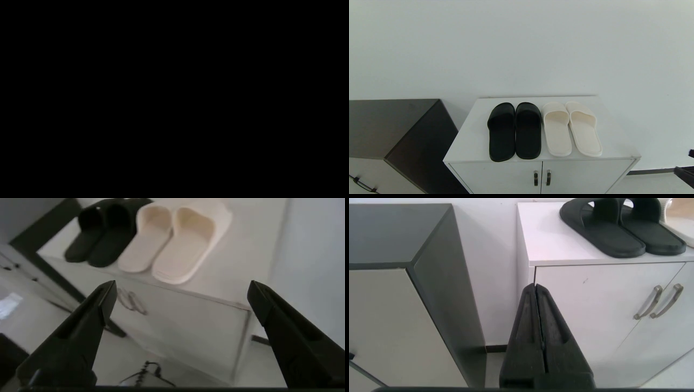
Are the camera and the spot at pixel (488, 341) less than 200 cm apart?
Yep.
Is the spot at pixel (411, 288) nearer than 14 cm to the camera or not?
Nope.
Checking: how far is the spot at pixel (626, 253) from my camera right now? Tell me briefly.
27.8 cm from the camera.
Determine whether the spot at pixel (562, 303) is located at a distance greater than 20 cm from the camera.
Yep.
